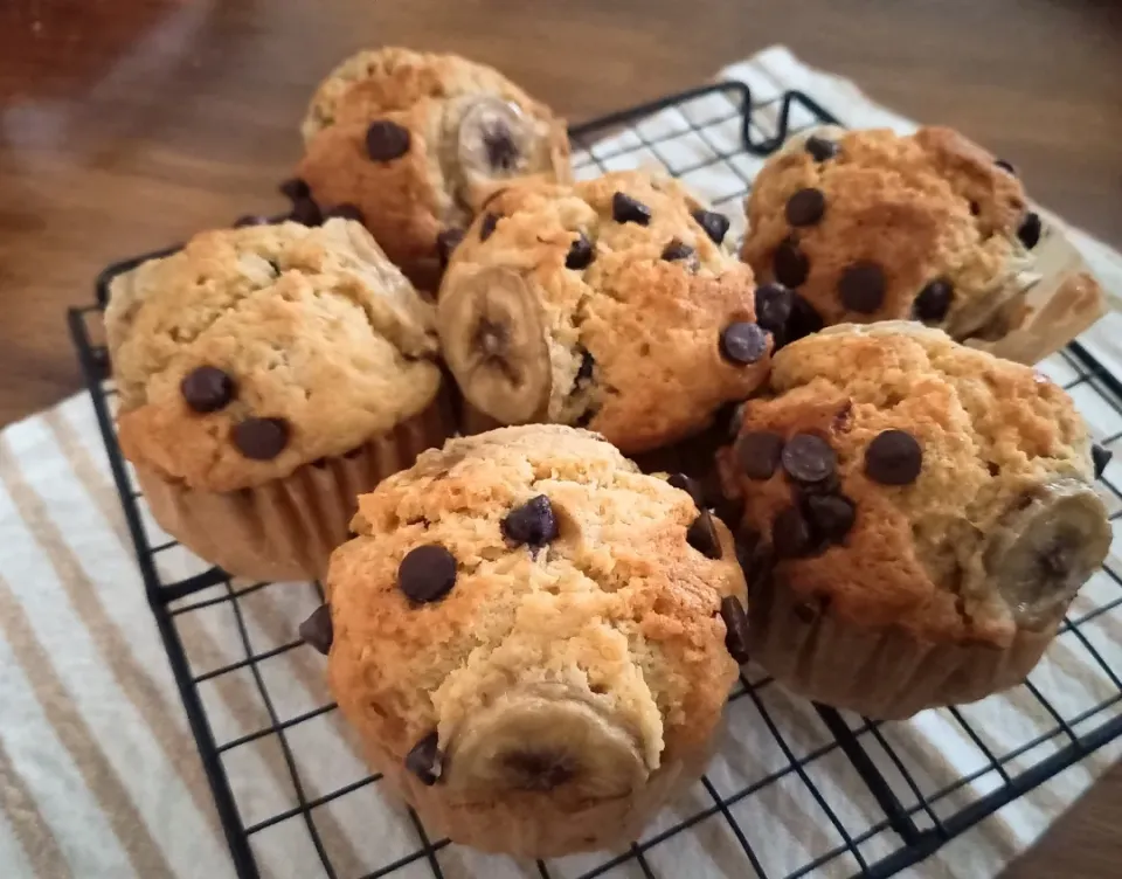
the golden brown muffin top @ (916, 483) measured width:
0.07 metres
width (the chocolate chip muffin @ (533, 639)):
0.07 metres
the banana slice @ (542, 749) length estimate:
0.03 metres
